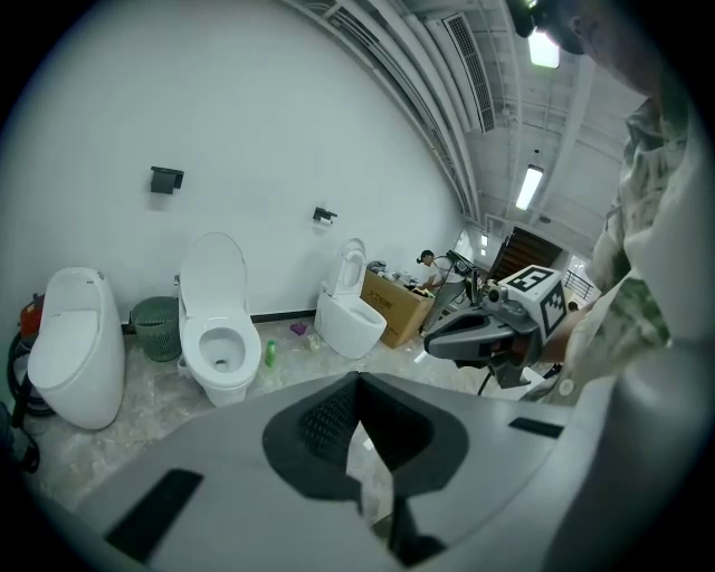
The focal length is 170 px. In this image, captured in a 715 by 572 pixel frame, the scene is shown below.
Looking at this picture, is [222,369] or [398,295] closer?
[222,369]

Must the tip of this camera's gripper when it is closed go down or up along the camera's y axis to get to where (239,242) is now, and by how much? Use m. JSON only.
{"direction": "up", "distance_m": 0.379}

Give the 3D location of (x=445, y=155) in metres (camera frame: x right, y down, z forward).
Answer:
(1.407, -2.111, 2.110)

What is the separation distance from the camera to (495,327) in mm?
170

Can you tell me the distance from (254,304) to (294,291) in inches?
15.67

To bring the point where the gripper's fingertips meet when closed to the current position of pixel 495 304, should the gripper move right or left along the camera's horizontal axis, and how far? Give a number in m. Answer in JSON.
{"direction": "right", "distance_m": 0.192}

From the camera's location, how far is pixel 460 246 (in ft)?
16.75

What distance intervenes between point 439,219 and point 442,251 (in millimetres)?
1272

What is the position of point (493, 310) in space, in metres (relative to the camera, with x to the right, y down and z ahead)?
(0.197, 0.032, 0.205)

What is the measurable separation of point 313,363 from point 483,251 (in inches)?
251.37

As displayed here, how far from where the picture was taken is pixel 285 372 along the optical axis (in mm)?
1101

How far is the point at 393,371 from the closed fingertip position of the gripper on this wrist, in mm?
1655

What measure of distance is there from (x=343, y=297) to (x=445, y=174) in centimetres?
298.0

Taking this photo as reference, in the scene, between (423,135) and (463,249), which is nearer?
(423,135)

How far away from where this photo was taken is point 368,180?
157.9 centimetres

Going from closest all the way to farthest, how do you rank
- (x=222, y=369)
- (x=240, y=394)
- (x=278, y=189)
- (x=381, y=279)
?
1. (x=240, y=394)
2. (x=222, y=369)
3. (x=278, y=189)
4. (x=381, y=279)

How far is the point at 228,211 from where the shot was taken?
0.91m

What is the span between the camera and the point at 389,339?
190.4 cm

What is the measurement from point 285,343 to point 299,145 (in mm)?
1605

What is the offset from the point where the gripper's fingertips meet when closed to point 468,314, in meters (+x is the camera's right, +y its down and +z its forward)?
(0.156, -0.014, 0.111)

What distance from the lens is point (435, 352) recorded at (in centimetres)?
17.9

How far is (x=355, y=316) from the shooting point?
1.37m

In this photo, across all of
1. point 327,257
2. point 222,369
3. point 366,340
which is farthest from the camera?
point 327,257

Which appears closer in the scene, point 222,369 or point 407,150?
point 222,369

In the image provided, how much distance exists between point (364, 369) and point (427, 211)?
2688mm

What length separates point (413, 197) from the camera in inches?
88.24

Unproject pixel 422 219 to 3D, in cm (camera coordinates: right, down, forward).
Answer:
(114.3, -118.7, 270.7)
